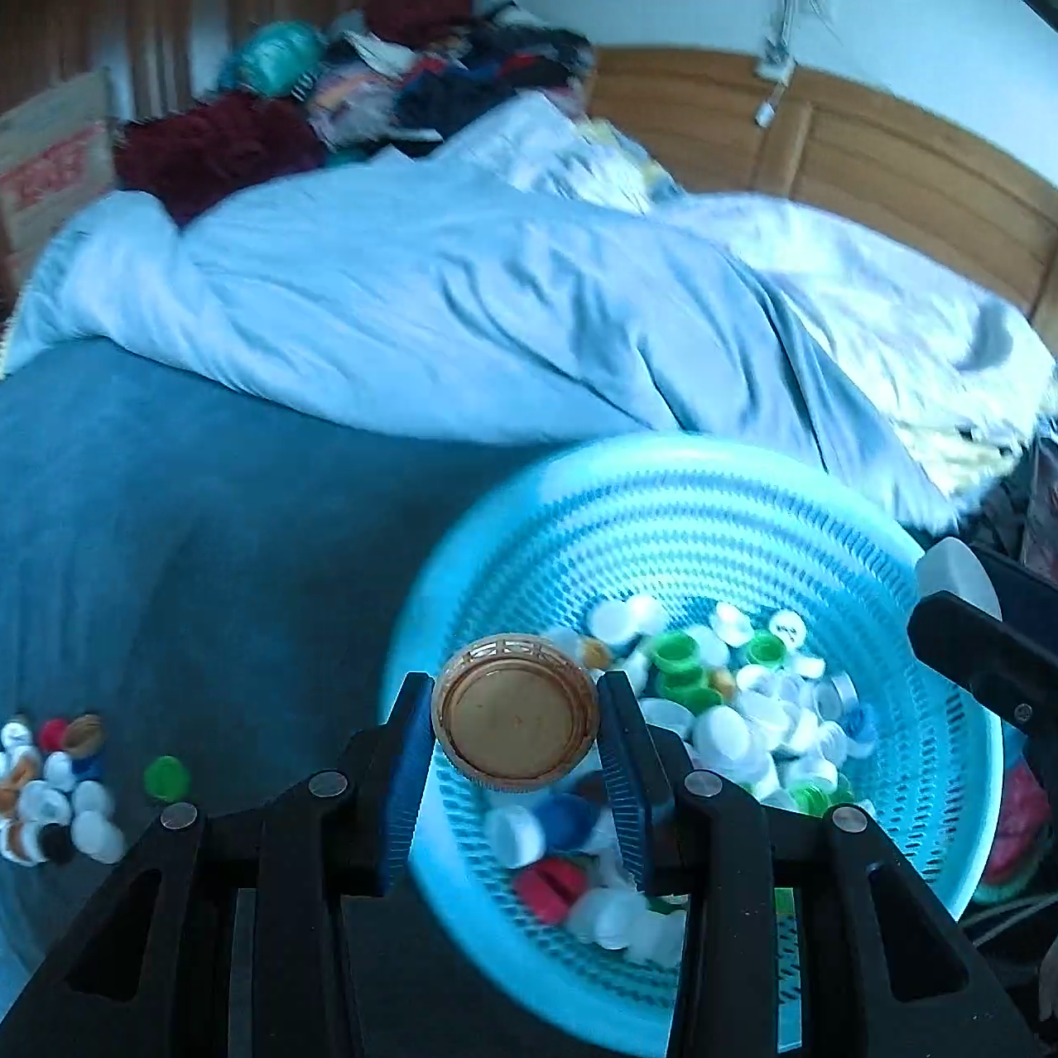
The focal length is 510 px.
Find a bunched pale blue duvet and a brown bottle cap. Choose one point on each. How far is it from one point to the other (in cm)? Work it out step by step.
Bunched pale blue duvet: pixel (468, 307), depth ~ 51.0 cm
Brown bottle cap: pixel (513, 718), depth ~ 11.1 cm
Offset in the image plane ~ 31.9 cm
Depth offset = 51.0 - 11.1 = 39.9 cm
Total distance = sqrt(offset in the image plane**2 + depth offset**2) = sqrt(31.9**2 + 39.9**2) = 51.1 cm
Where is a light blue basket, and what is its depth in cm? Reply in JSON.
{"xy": [675, 497], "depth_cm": 33.4}
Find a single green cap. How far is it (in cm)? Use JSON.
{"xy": [165, 776], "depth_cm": 25.2}
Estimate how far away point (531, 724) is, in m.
0.111
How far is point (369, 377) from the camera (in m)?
0.489
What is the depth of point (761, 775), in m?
0.234
